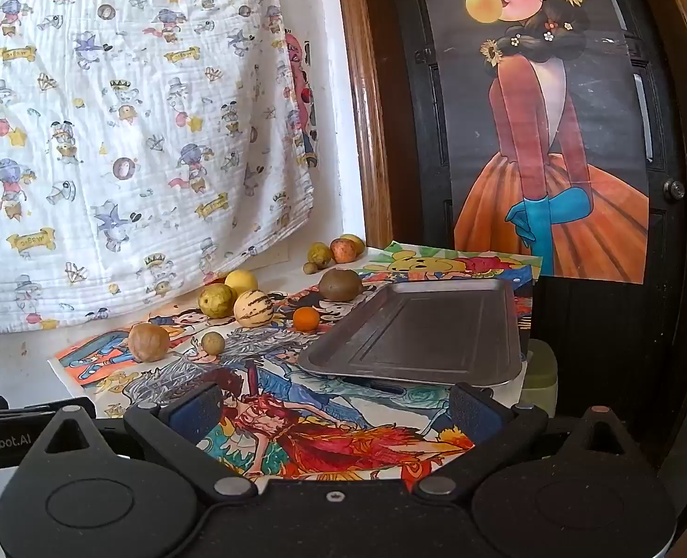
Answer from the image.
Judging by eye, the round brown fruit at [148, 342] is 0.342 m from the camera.
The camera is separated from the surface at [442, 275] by 0.565 m.
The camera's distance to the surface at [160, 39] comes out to 0.434 m.
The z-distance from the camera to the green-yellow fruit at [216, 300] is 0.474 m.
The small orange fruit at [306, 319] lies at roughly 0.423 m from the camera.
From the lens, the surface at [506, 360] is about 0.284 m away.
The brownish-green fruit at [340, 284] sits 0.516 m from the camera.
